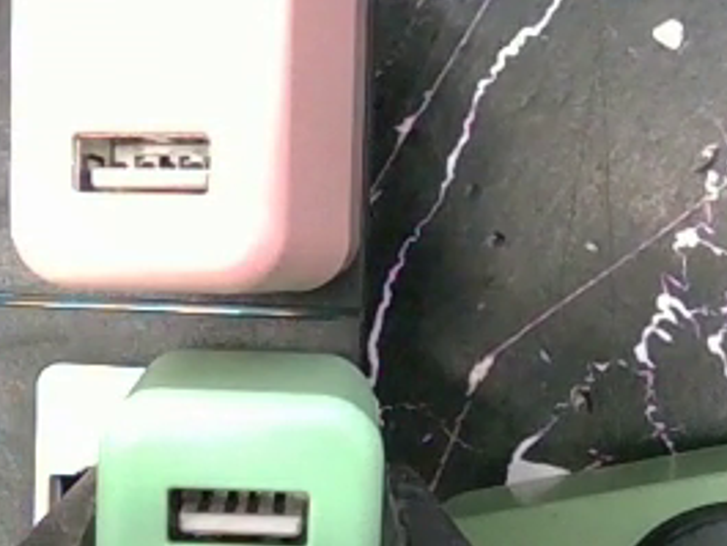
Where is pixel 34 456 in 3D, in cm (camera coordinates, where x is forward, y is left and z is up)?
(14.9, 4.2, -2.4)

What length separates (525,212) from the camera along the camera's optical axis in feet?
0.645

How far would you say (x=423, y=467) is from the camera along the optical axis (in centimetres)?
20.0

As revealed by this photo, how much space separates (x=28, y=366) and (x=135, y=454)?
0.050 meters

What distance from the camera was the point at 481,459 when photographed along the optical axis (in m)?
0.197

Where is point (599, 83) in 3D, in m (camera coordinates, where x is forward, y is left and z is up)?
(0.194, -0.038, 0.030)

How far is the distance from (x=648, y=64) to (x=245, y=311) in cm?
8.4

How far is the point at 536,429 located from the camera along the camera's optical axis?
0.195 meters

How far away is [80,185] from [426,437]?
108 millimetres

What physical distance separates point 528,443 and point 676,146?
0.173 feet

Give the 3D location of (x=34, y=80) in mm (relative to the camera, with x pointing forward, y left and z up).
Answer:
(104, 29, 17)

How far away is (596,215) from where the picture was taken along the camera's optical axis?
19.3cm

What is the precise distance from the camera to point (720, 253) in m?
0.188

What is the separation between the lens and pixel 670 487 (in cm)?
16.2

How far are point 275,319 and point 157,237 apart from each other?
45 mm

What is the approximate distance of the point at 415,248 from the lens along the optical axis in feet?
0.660

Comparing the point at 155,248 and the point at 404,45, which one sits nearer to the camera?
the point at 155,248

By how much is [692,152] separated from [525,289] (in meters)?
0.034

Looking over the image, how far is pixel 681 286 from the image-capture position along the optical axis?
0.190 meters
